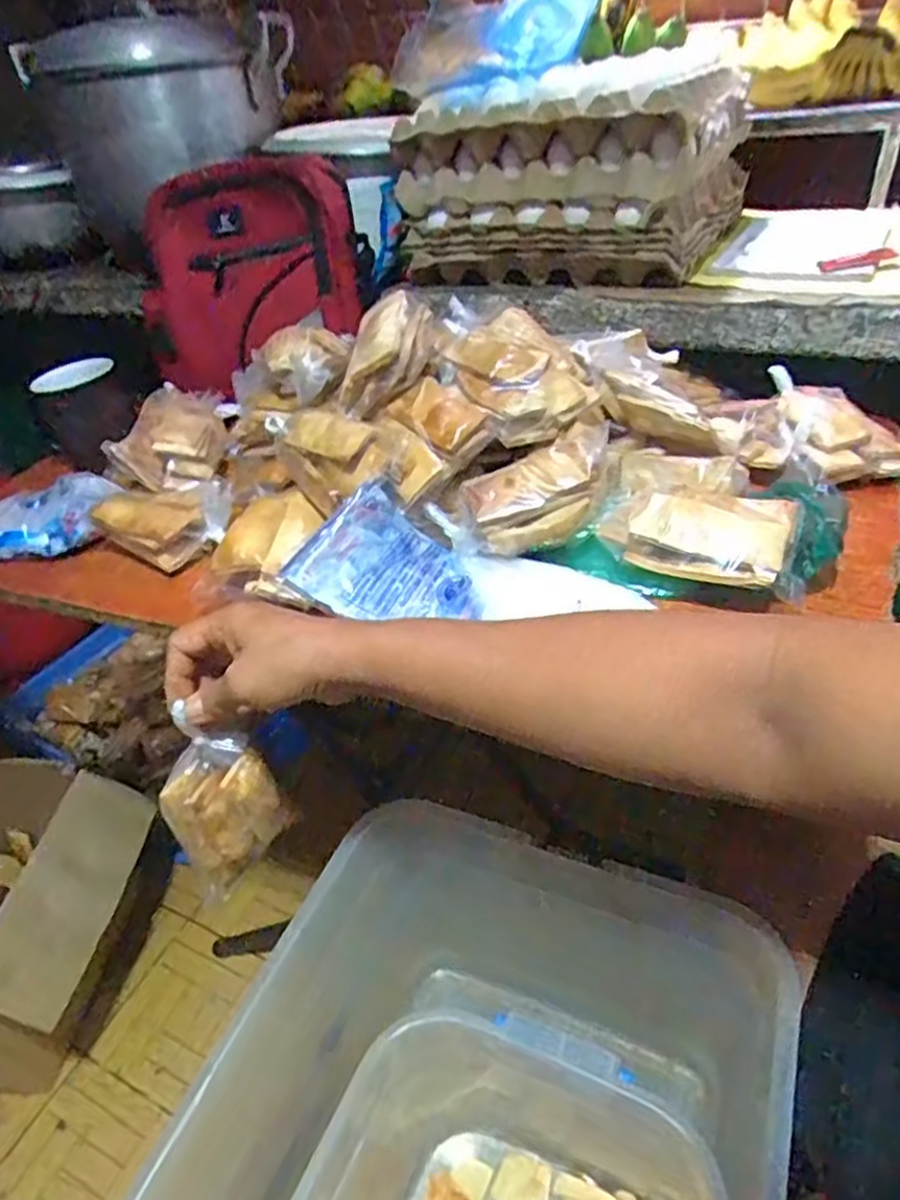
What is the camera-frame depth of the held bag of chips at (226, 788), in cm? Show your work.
Edge pixels: (173, 705), (262, 857)
Actual size parallel to the image plane ≈ 11.8 cm
Size in the image = √((262 − 173)² + (857 − 705)²) = 176 px
Focal length ≈ 730 px
Distance = focal length × actual size / size in the image = 730 × 11.8 / 176 = 48.9 cm
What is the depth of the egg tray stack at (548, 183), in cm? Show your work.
Edge pixels: (395, 178), (746, 178)
Actual size parallel to the image plane ≈ 35.4 cm
Size in the image = 746 − 395 = 351 px
Distance = focal length × actual size / size in the image = 730 × 35.4 / 351 = 73.6 cm
